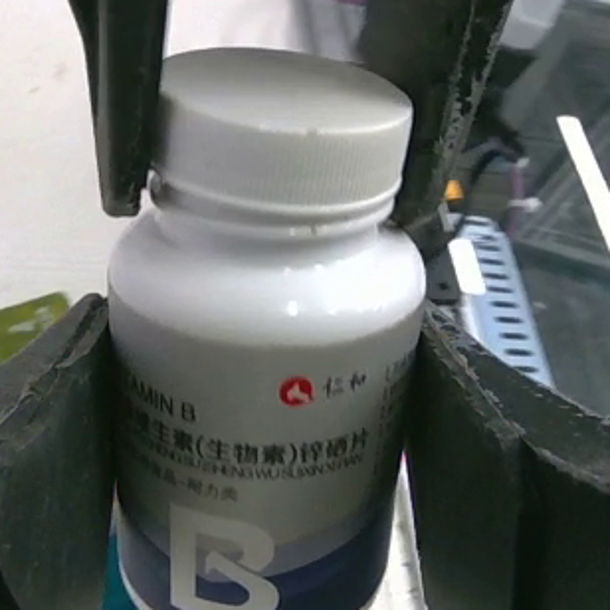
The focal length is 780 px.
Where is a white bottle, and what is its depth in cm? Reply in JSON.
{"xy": [262, 500], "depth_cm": 11.2}
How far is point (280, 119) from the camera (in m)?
0.10
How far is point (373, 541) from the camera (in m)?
0.12
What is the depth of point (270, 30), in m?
0.58
